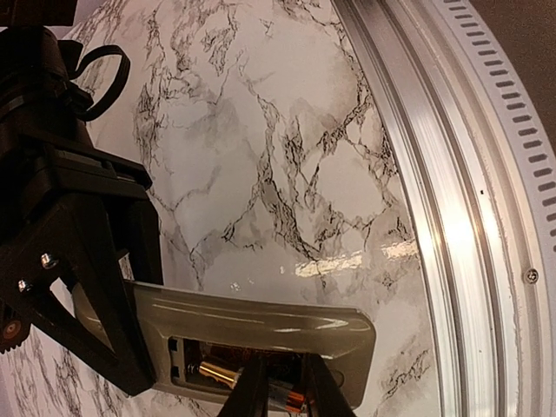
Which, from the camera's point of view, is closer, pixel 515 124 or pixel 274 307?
pixel 274 307

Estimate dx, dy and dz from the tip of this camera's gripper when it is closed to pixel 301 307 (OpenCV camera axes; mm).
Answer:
(6, -19, 11)

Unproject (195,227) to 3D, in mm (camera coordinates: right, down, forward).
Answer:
(-69, 10, 226)

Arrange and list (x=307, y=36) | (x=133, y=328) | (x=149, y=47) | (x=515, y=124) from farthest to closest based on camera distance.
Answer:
(x=149, y=47), (x=307, y=36), (x=515, y=124), (x=133, y=328)

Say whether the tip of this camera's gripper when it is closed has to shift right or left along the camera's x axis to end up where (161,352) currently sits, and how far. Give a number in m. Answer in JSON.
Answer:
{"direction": "left", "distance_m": 0.049}

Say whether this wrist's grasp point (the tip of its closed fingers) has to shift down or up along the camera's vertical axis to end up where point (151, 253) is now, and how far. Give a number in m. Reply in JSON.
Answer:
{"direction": "up", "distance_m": 0.035}

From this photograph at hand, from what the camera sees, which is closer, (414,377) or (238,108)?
(414,377)

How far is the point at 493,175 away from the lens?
0.164m

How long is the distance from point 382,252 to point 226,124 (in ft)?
0.518

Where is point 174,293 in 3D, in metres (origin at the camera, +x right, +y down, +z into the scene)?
(-0.042, 0.030, 0.106)

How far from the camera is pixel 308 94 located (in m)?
0.215

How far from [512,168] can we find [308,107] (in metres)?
0.158

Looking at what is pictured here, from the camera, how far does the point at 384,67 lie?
0.200 m

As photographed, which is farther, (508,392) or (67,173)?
(508,392)

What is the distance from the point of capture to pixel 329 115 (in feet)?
0.680

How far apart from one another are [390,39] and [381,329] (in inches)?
8.73

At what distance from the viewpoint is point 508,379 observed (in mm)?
138

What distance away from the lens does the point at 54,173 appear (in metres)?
0.076

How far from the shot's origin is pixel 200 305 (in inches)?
3.98

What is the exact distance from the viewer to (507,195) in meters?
0.159

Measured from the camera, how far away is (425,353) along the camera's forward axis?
0.161 metres

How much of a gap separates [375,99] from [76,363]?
1.334 feet

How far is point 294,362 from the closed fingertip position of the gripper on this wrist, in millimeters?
8

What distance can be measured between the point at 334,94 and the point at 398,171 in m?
0.077

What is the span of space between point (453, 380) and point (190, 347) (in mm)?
168

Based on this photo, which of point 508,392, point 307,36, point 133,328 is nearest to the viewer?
point 133,328

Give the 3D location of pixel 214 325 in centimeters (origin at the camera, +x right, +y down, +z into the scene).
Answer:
(-2.5, 4.0, 9.9)
